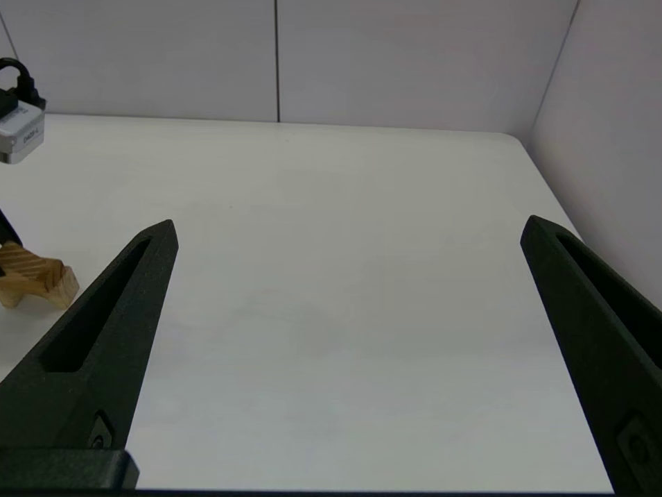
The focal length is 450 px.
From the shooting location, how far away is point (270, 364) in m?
0.35

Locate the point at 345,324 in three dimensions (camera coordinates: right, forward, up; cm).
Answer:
(1.2, 38.9, -6.6)

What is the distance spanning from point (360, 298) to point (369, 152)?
0.29 metres

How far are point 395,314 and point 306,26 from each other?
42.8cm

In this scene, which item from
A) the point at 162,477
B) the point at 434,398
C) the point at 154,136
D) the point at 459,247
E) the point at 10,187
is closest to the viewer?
the point at 162,477

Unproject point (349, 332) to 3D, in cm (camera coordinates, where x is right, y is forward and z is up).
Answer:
(1.5, 38.1, -7.2)

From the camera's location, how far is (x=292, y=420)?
1.036ft

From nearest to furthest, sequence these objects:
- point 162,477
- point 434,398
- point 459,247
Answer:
point 162,477
point 434,398
point 459,247

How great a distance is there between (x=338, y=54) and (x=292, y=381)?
1.571 ft

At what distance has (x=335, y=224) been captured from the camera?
1.642 feet

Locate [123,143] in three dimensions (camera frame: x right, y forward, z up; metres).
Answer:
(-0.300, 0.632, 0.152)

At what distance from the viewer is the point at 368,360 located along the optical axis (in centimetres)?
36.0

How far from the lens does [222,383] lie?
335 mm

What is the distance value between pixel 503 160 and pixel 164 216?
46.1cm

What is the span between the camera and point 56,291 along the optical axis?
14.38 inches

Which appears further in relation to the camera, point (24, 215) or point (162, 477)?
point (24, 215)

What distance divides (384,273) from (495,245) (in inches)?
5.24

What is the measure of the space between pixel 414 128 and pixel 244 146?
267 mm

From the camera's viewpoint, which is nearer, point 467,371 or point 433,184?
point 467,371

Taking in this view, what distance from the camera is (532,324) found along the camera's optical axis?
399 mm

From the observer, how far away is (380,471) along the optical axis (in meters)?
0.29

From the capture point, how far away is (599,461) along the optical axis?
0.30 meters
